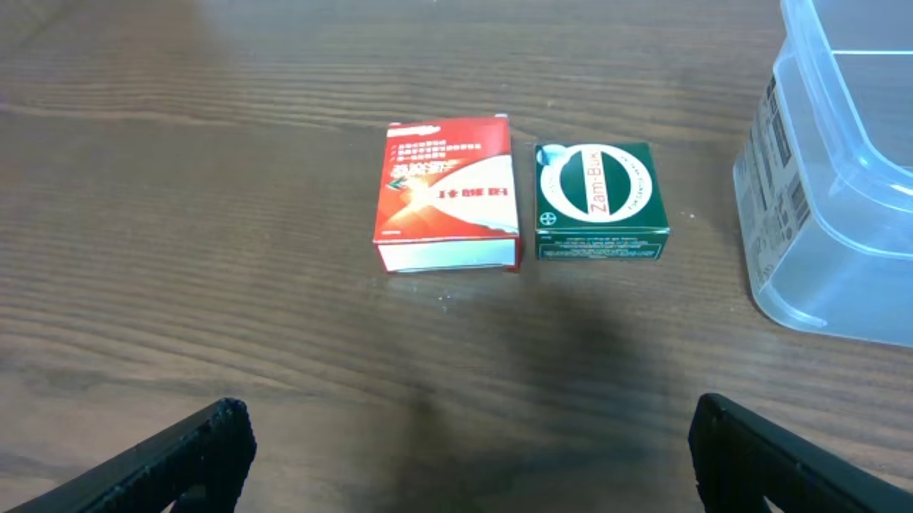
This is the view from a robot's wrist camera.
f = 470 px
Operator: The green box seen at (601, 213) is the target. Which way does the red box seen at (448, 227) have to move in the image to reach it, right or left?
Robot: Right
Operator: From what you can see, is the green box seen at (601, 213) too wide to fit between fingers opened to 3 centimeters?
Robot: Yes
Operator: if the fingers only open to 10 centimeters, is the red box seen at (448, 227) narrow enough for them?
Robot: Yes
